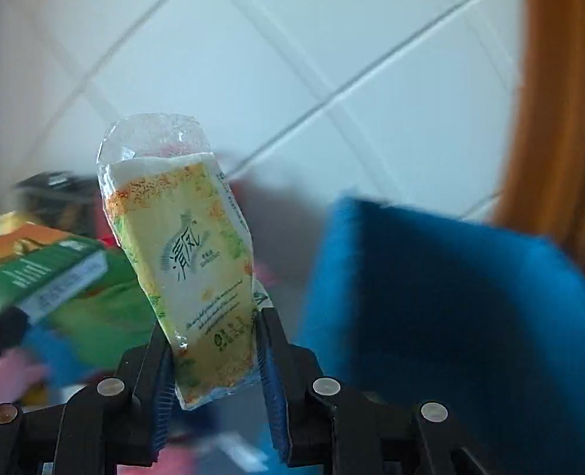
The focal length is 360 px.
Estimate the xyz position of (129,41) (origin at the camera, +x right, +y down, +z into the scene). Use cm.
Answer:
(-35.7, -45.5, 68.3)

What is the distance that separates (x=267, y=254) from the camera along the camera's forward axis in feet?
2.926

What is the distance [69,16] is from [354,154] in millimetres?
776

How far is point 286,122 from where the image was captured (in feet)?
2.509

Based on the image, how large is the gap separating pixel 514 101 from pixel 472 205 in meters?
0.279

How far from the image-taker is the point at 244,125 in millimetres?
765

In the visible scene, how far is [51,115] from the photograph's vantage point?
0.743 meters

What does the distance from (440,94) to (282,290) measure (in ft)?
1.922

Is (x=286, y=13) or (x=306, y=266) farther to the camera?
(x=306, y=266)

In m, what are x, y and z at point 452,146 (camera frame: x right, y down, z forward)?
(0.385, -0.205, 0.778)

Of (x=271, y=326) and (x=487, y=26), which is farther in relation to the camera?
(x=487, y=26)

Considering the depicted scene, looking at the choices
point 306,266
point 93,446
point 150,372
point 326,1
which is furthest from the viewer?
point 306,266

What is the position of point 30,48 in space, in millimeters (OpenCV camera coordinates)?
(-660, -503, 663)

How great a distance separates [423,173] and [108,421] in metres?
0.839

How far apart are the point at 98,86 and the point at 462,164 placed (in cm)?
89.1

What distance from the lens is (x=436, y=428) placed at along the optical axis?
7.3 cm

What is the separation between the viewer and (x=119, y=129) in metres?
0.114

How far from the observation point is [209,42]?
2.269 ft

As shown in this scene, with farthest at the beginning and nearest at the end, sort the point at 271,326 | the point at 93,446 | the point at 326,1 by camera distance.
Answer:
the point at 326,1 > the point at 271,326 > the point at 93,446

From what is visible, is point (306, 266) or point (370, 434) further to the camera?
point (306, 266)

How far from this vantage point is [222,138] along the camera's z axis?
77.4 cm

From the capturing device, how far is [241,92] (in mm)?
737

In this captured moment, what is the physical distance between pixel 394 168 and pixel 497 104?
1.045ft
